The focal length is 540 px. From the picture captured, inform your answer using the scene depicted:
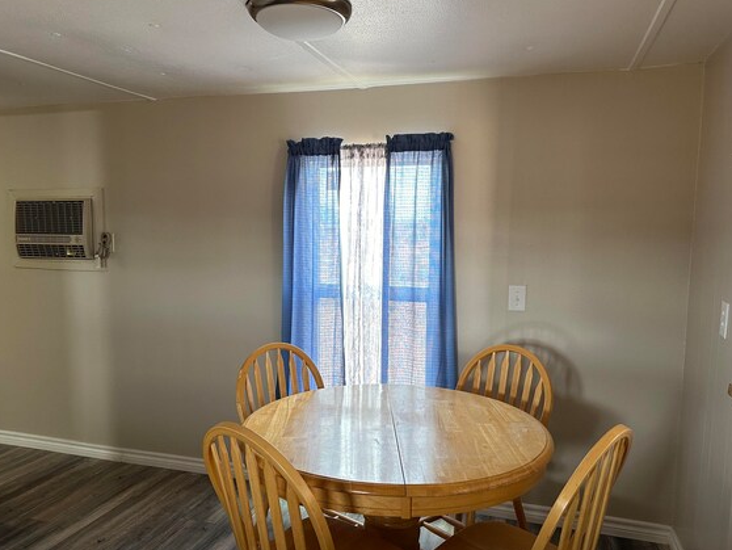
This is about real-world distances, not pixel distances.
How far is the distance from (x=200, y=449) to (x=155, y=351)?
0.66 m

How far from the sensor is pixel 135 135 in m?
3.23

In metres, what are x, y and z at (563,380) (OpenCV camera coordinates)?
(0.98, 0.52, 2.67)

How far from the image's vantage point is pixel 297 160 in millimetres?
2902

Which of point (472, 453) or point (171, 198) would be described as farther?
point (171, 198)

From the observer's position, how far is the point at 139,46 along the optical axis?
227cm

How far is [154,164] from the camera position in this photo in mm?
3209

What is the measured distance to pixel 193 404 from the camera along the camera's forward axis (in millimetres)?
3259

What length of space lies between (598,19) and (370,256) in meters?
1.48

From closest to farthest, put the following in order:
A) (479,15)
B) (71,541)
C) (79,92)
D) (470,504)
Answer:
(470,504) < (479,15) < (71,541) < (79,92)

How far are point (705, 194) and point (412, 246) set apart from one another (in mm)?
1309

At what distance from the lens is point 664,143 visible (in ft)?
8.14

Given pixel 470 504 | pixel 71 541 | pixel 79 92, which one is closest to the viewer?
pixel 470 504

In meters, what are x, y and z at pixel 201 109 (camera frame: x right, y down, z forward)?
(-0.95, -0.95, 3.11)

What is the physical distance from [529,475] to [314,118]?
211 centimetres

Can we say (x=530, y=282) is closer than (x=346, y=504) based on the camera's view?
No

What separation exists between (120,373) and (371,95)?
2286mm

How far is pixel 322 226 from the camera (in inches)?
115

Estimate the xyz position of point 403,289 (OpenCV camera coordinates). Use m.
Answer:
(0.20, 0.08, 2.82)

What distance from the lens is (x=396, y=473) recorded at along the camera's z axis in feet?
5.18

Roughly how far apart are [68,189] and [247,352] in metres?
1.53

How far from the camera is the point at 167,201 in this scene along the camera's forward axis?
10.5ft
